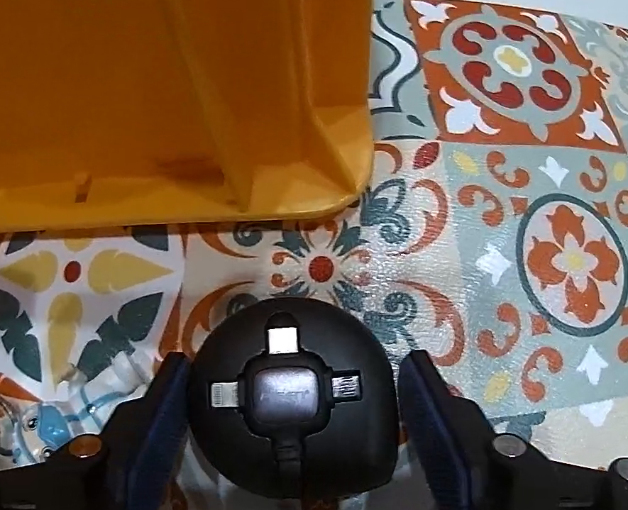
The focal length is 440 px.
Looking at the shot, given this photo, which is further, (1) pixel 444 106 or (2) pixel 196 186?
(1) pixel 444 106

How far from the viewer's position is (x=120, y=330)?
0.444 feet

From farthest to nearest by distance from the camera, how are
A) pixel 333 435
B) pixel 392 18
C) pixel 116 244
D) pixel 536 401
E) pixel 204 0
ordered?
pixel 392 18
pixel 116 244
pixel 536 401
pixel 333 435
pixel 204 0

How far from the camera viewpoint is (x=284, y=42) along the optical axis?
9.0cm

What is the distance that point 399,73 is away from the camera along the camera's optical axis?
0.569ft

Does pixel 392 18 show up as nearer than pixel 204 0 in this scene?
No

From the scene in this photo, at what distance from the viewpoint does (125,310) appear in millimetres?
138

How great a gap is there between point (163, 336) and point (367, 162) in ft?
0.282

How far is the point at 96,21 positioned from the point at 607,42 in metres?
0.250

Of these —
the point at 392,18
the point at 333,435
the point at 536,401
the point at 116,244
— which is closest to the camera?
the point at 333,435

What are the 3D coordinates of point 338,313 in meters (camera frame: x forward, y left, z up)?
(0.114, -0.007, -0.015)

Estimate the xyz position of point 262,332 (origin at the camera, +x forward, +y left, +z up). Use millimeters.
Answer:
(109, 13, -20)

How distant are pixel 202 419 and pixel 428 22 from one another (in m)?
0.196

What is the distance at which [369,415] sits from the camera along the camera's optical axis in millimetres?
101

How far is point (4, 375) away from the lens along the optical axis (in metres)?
0.129

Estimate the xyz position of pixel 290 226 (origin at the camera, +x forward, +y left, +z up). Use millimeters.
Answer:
(147, 8, 10)

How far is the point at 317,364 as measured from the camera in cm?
10.3

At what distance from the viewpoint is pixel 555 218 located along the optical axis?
0.144 m

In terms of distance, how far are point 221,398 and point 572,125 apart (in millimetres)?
173

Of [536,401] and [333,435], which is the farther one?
[536,401]

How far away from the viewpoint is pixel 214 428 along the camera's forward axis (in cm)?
10.1

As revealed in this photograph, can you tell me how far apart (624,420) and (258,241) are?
0.467 ft

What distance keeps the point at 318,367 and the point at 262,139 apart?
0.064 metres
